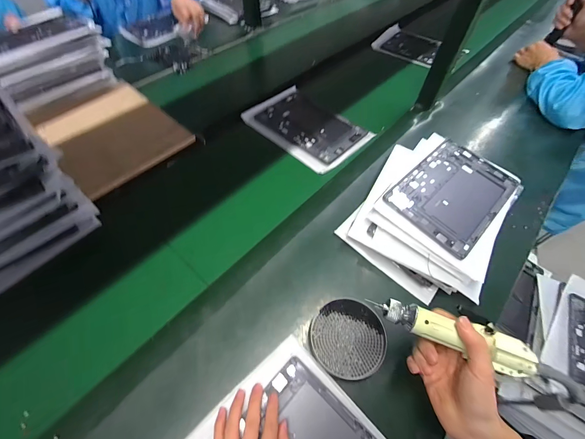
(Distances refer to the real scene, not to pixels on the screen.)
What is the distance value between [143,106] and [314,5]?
94.6 centimetres

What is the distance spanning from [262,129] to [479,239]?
20.54 inches

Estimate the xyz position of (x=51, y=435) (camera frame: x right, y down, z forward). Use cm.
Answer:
(-29.9, 26.8, 34.4)

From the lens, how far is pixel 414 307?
13.52 inches

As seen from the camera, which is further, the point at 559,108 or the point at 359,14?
the point at 359,14

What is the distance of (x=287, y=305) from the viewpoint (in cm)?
46.1

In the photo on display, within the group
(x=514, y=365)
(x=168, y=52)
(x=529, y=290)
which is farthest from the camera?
(x=168, y=52)

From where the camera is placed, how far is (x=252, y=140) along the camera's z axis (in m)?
0.67

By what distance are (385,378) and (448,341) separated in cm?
12.6

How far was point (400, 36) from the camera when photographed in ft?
3.33

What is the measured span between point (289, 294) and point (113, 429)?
11.36 inches

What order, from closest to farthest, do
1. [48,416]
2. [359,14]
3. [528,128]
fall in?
[48,416]
[528,128]
[359,14]

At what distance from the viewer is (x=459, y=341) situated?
0.32m

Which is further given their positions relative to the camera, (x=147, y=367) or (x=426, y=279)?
(x=426, y=279)

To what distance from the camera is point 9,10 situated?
2.993ft

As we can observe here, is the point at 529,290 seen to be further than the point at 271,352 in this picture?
Yes

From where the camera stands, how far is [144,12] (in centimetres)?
108.2

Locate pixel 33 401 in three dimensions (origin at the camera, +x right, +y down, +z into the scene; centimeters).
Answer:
(-33.8, 23.8, 36.3)

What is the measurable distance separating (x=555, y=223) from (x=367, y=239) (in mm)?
977

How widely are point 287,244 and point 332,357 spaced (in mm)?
200

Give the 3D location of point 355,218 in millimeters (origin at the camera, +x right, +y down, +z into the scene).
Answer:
(121, -2, 532)

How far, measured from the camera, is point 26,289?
591 millimetres

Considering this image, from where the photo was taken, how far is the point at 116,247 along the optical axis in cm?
55.3
